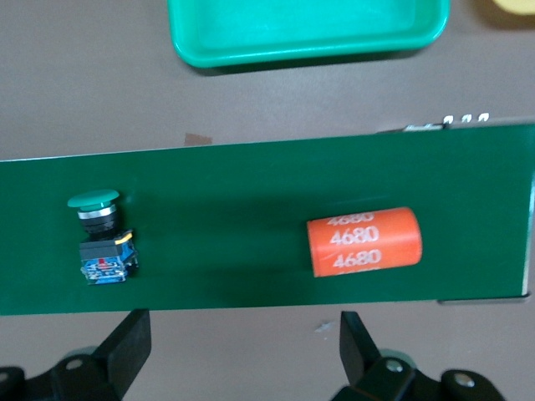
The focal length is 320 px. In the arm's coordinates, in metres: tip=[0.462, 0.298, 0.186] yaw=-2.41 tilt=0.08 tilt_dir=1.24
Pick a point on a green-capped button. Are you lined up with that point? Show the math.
Green-capped button: at (92, 200)
Spot straight below the gripper: (265, 247)
Offset right in the image ~ -0.145 m
Offset up in the image ~ 0.045 m
Image right, in the arm's axes = (cos(yaw), sin(yaw)) = (cos(-2.41), sin(-2.41)) = (-0.744, -0.668)
Image up, in the arm's axes = (-sin(yaw), cos(yaw)) = (0.668, -0.744)
Move = offset right * image right + offset up * image up = -0.145 * (-0.744, -0.668) + 0.045 * (0.668, -0.744) = (0.138, 0.063) m
Target = tip + move = (0.462, 0.298) + (0.138, 0.063) = (0.600, 0.361) m
Distance to move = sqrt(0.138**2 + 0.063**2) = 0.152 m
Lined up (within 0.02 m)? 0.152 >= 0.02, so no
